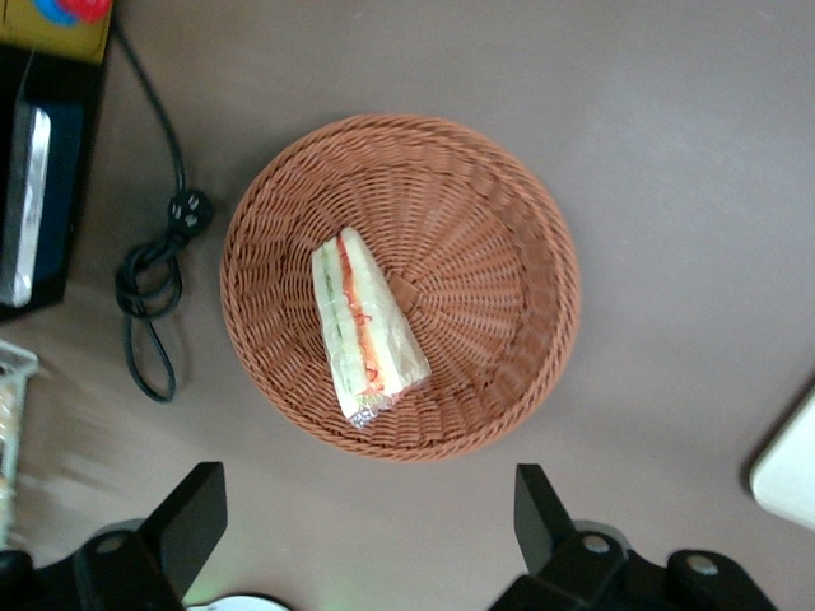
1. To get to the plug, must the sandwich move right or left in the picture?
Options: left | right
left
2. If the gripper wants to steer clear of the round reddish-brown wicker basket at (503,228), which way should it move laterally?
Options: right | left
left
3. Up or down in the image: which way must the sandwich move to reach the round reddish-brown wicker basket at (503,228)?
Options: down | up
up
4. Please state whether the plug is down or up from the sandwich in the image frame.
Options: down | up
up
